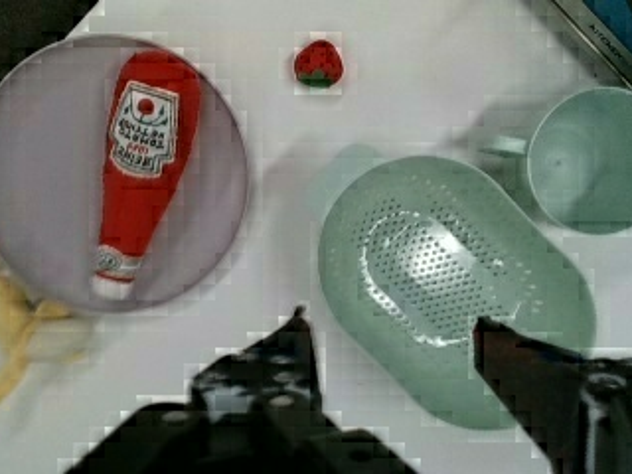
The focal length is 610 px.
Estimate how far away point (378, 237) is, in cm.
53.8
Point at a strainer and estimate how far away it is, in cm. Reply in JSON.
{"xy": [445, 267], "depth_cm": 53.7}
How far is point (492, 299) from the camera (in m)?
0.535
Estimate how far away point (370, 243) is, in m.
0.537
